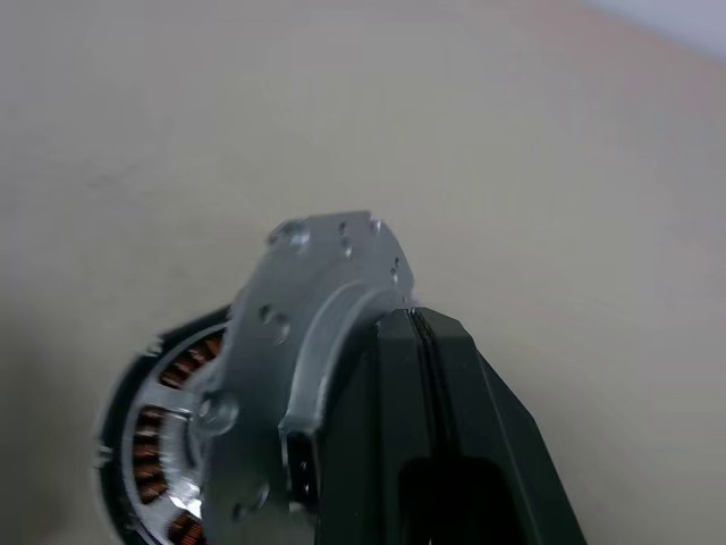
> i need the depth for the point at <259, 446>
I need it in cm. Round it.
7cm.
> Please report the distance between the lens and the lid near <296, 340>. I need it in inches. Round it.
3in.
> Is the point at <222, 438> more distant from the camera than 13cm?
No.
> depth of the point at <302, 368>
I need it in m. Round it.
0.08m.
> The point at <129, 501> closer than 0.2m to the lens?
Yes.
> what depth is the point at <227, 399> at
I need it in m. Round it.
0.07m.
